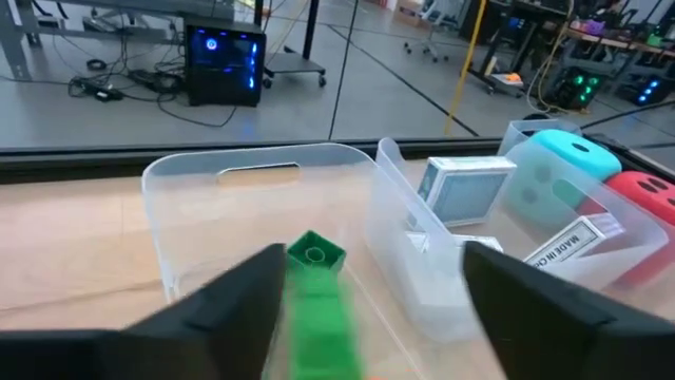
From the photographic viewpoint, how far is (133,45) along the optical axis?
102.36 inches

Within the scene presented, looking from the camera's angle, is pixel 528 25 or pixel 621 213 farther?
pixel 528 25

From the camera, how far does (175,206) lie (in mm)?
265

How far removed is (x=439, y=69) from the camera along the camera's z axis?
4334 millimetres

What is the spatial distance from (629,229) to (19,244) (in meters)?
0.43

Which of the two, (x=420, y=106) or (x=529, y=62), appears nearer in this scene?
(x=420, y=106)

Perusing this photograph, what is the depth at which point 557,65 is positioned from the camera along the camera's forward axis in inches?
143.33

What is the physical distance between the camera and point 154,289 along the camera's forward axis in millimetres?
210

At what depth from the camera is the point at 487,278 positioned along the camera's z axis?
91mm

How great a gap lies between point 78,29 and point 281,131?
4.766 feet

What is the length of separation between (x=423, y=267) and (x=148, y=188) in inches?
6.62

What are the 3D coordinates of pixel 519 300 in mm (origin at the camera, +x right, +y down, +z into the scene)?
(41, 24, 77)

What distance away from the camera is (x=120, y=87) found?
7.182 ft

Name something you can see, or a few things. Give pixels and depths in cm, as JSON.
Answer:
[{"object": "green brick", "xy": [317, 296], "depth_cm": 18.7}]

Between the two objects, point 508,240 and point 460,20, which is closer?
point 508,240

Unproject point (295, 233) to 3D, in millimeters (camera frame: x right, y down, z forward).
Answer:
(-36, 32, 275)

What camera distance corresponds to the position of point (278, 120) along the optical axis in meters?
2.29

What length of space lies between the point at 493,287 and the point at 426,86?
3.86m
